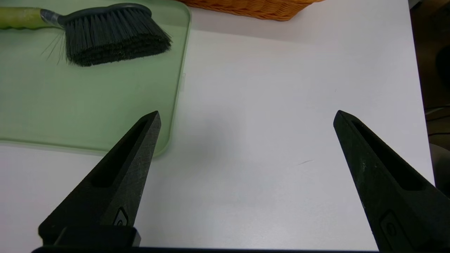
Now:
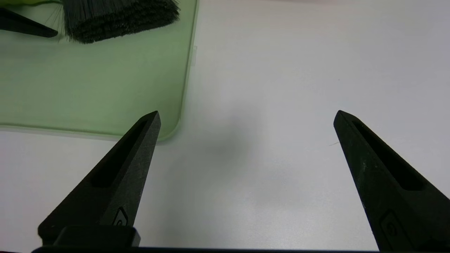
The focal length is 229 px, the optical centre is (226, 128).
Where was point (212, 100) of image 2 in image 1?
[198, 121]
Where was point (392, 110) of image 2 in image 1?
hidden
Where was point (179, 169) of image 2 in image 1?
[168, 182]
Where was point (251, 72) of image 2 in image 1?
[233, 98]
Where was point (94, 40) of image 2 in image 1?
[92, 64]
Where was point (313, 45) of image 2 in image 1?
[285, 76]
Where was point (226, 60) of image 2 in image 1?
[211, 87]
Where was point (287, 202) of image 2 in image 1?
[262, 210]
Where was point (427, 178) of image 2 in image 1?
hidden
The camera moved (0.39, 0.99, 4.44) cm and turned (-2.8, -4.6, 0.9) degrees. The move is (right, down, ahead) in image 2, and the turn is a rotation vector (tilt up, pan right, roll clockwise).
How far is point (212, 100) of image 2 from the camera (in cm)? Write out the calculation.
Match in image 1: (198, 121)
Lens distortion: small
Corrected for the turn = (198, 121) rotated by (2.8, 4.6, -0.9) degrees = (216, 110)
Parallax in y = 110 - 100 = 10 px
Pixels from centre = 110 - 128 = -18 px
Depth = (focal length * move down - pixels from centre * move ahead) / parallax = (229 * 0.99 - (-18) * 4.44) / 10 = (226.71 - (-79.92)) / 10 = 306.63 / 10 = 30.7 cm
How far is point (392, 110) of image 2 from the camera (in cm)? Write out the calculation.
Match in image 1: hidden, so can't triangulate
Estimated depth ≈ 29.6 cm
